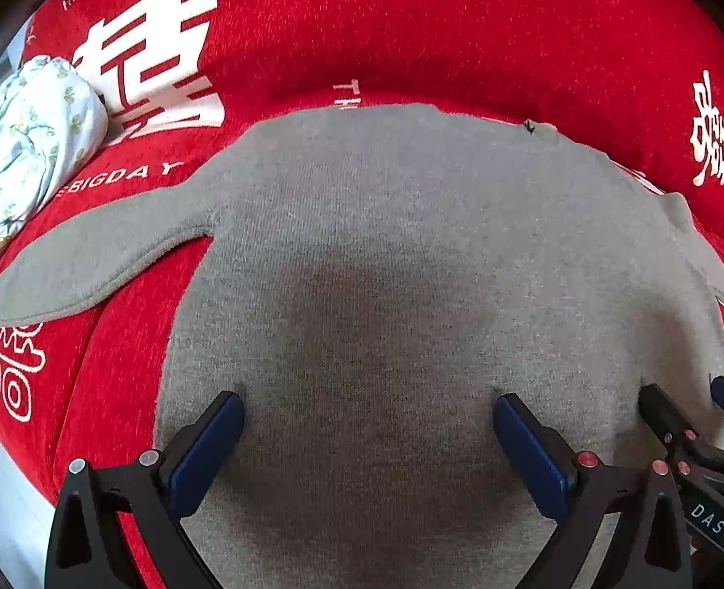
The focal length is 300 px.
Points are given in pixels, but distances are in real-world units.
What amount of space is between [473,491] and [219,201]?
20.5 cm

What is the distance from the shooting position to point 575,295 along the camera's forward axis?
0.431 feet

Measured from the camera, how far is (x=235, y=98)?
0.314 meters

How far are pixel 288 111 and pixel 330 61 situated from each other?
0.089 m

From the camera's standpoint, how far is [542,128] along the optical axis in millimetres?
255

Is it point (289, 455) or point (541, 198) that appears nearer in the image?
point (289, 455)

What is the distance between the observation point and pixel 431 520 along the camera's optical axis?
0.277 feet

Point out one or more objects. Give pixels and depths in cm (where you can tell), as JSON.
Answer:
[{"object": "red sofa cover", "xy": [413, 41]}, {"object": "grey knit sweater", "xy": [389, 268], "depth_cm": 14.0}]

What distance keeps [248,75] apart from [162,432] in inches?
14.82

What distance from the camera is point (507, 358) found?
0.115 metres

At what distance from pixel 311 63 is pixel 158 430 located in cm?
35.8

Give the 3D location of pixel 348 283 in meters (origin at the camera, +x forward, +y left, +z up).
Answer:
(0.135, 0.006, 0.005)

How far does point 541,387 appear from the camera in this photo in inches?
4.22

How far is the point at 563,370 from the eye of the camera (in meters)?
0.110

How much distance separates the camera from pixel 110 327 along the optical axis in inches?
5.66

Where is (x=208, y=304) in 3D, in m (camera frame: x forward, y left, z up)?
(0.125, 0.071, -0.004)

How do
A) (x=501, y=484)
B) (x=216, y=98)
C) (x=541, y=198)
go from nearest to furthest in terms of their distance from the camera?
1. (x=501, y=484)
2. (x=541, y=198)
3. (x=216, y=98)

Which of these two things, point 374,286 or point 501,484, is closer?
point 501,484
